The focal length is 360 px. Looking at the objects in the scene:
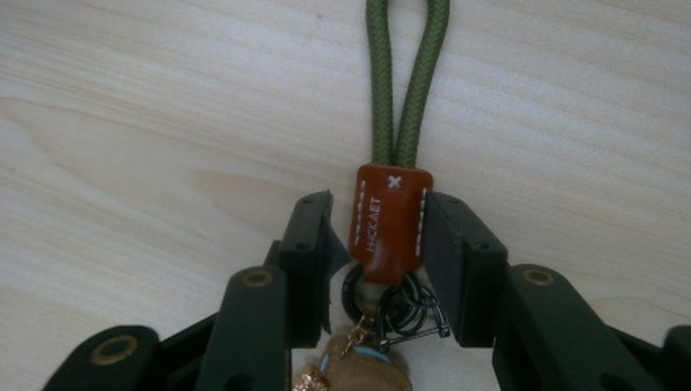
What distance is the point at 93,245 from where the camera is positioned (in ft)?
0.457

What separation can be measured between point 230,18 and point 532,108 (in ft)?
0.356

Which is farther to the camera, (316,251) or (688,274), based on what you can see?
(688,274)

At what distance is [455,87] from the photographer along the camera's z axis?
12.0cm

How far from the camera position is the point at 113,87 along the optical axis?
13.0 centimetres

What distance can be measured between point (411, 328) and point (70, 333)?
0.455ft

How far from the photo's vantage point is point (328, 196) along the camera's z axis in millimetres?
122

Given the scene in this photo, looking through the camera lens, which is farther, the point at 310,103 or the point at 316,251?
the point at 310,103

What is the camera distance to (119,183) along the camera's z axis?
0.135 metres

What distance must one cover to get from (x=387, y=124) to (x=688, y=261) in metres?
0.113

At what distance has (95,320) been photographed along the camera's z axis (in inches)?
5.65

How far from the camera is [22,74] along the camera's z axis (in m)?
0.133

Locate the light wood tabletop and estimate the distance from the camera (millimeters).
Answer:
(149,123), 131 millimeters

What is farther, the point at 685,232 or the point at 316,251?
the point at 685,232

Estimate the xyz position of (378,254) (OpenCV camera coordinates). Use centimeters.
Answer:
(1.1, 2.0, 11.8)

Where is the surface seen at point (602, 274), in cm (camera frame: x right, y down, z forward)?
(9.1, 2.8, 12.4)

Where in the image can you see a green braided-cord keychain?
(418, 88)

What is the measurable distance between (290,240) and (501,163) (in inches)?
3.25

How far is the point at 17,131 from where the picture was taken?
0.446ft
